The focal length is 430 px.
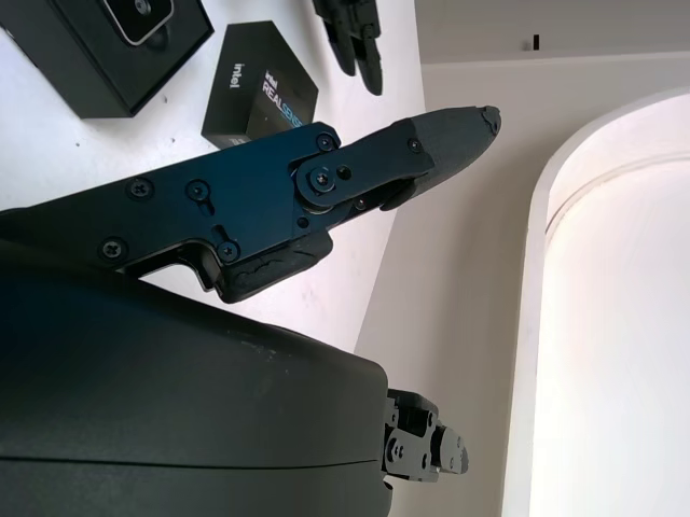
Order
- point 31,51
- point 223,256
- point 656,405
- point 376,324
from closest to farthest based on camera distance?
point 223,256
point 31,51
point 656,405
point 376,324

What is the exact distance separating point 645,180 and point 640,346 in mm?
463

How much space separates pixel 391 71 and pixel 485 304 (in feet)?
1.678

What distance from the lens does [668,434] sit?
2.231ft

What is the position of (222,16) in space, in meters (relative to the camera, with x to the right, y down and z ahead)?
(-0.100, -0.184, 0.319)

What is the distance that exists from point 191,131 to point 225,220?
0.258m

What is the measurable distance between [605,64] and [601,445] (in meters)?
1.273

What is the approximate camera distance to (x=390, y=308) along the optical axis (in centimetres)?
95.8

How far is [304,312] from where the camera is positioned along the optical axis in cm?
55.5

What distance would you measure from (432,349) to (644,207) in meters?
0.604

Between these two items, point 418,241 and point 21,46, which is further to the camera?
point 418,241

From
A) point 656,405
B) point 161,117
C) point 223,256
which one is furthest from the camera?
point 656,405

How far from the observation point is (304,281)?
1.774 feet

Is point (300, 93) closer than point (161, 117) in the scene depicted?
No

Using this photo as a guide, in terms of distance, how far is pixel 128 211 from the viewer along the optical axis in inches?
2.84

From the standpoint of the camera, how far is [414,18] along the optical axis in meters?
0.835

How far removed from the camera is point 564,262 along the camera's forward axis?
0.932 metres

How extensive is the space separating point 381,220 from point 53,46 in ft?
2.333

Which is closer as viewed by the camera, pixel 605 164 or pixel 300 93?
pixel 300 93

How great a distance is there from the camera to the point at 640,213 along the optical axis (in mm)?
962

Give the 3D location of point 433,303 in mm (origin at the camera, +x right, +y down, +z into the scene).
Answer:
(178, 98, 945)

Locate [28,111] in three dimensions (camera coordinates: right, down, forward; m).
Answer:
(-0.156, -0.071, 0.201)

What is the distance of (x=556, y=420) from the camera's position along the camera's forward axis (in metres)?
0.736
